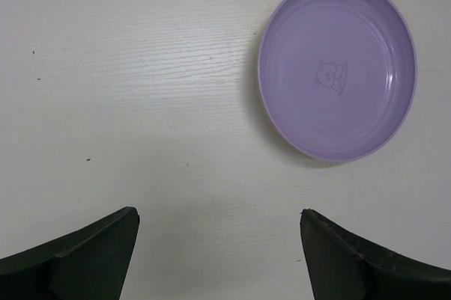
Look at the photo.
<question>Say whether the small drawing is less than 200 millimeters from the pincer tips.</question>
<answer>No</answer>
